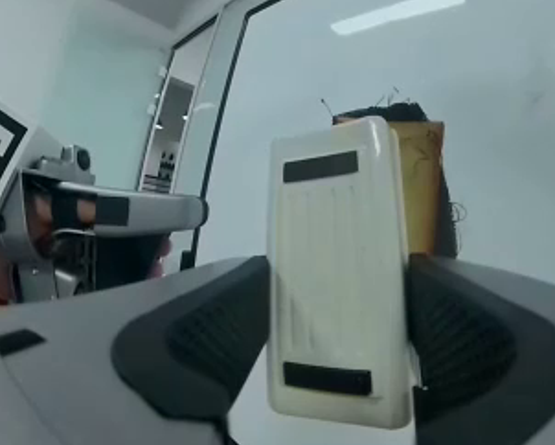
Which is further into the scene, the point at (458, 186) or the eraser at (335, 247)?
the point at (458, 186)
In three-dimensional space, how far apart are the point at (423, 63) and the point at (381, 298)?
around 28.3 cm
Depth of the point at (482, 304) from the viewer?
around 5.6 cm
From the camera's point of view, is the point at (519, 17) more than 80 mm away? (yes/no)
yes
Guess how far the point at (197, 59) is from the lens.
around 191.5 cm
